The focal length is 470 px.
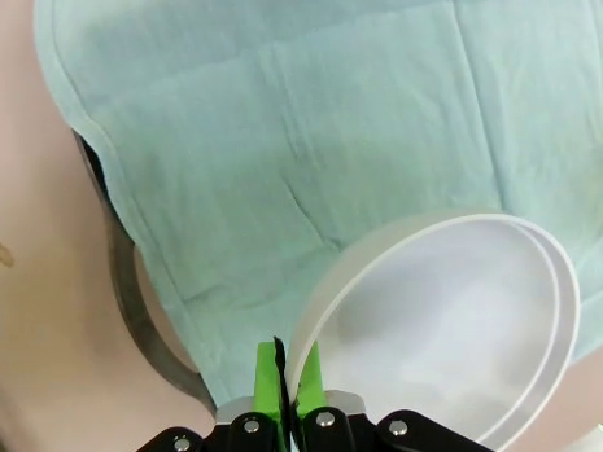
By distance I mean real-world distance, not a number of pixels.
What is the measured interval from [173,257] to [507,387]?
0.557ft

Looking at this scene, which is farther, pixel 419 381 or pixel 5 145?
pixel 5 145

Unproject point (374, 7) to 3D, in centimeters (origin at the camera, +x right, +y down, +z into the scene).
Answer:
(3.5, -10.7, 21.2)

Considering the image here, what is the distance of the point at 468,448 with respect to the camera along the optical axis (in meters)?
0.10

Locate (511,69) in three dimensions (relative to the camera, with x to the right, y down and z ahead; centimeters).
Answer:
(11.7, -8.7, 23.4)

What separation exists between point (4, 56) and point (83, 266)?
4.74 inches

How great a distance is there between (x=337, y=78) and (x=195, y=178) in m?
0.09

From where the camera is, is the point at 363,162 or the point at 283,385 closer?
the point at 283,385

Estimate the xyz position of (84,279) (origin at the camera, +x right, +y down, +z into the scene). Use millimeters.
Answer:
(-120, 30, 242)

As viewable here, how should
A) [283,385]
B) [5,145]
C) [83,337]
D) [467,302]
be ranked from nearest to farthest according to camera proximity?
[283,385]
[467,302]
[5,145]
[83,337]

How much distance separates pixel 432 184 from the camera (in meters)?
0.25

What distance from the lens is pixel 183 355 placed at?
24.0cm

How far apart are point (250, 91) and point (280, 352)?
0.12 metres

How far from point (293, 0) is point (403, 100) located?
0.07m

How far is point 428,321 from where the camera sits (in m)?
0.18

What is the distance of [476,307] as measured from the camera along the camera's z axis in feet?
0.60

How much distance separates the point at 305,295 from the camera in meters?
0.26

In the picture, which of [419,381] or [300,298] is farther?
[300,298]

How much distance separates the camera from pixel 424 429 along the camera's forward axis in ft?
0.35

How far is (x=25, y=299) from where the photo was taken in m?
0.24

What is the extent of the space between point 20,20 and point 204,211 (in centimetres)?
14.0

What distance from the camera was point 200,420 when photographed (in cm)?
28.4

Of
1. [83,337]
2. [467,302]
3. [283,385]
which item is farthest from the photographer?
[83,337]
